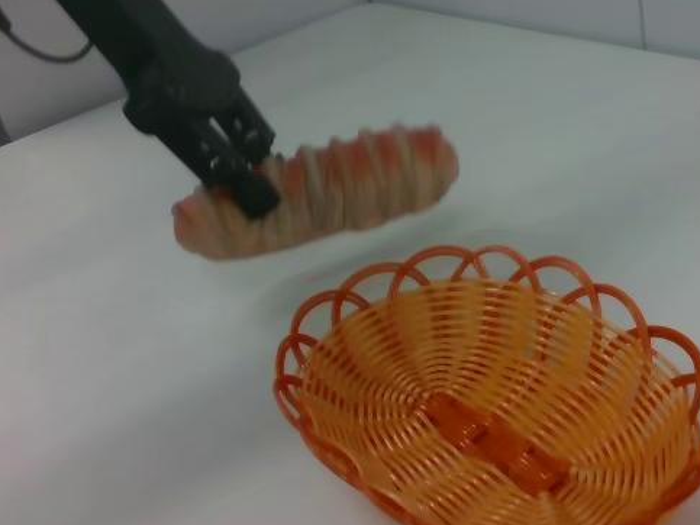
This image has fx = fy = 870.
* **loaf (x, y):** (351, 186)
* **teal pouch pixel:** can't see any teal pouch
